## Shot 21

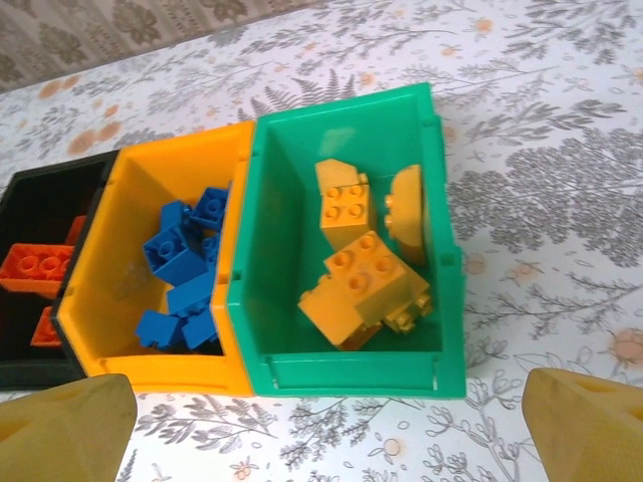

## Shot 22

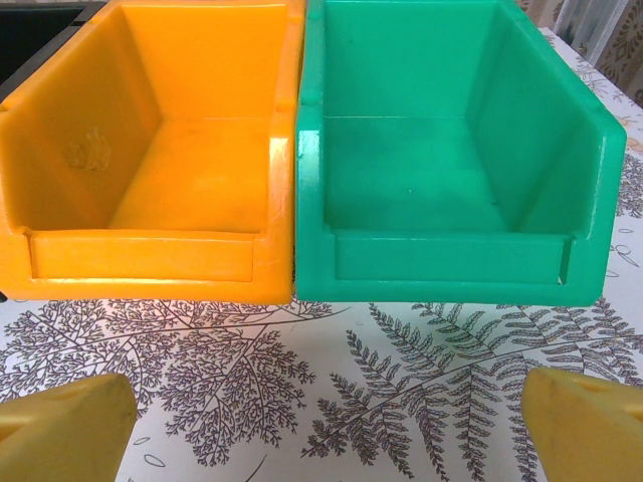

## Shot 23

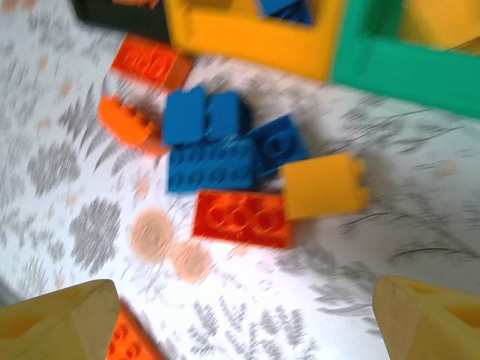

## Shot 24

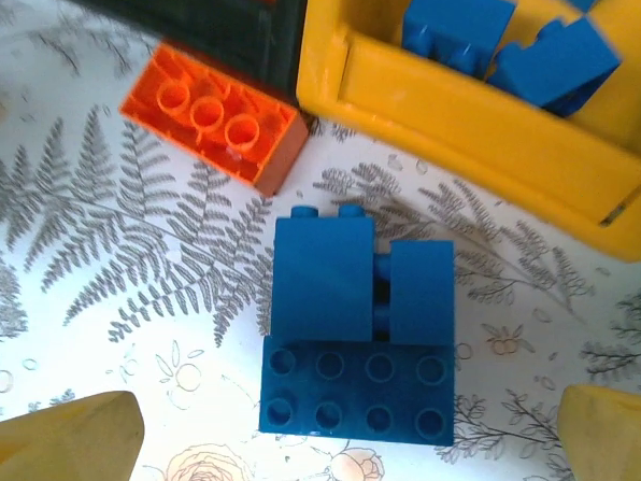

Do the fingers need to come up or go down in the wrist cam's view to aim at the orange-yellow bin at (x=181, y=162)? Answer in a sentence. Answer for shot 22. Move the hand up.
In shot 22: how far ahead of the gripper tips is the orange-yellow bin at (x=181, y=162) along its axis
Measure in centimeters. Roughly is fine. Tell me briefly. 18 centimeters forward.
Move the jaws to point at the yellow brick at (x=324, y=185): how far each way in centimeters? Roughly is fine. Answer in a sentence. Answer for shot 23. You'd go 4 centimeters to the right and 0 centimeters up.
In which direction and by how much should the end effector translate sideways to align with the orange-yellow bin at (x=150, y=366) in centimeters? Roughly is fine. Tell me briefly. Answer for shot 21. Around 11 centimeters to the left.
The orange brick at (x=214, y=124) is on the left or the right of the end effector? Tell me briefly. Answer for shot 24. Left.
